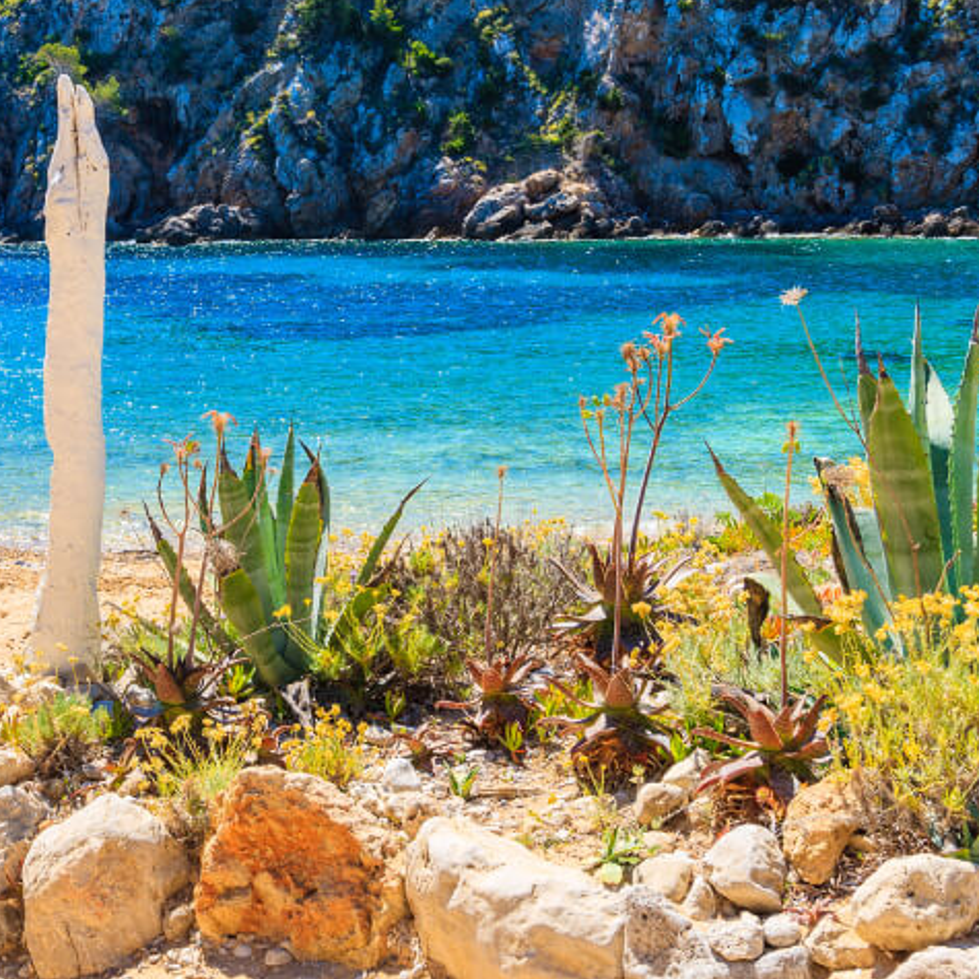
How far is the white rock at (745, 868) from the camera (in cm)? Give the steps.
Endpoints: (749, 823), (749, 910)
True size ≈ 24.8 cm
Apparent size = 910 - 823 = 87 px
Focal length ≈ 1230 px
Depth = focal length * true size / apparent size = 1230 * 24.8 / 87 = 350.6 cm
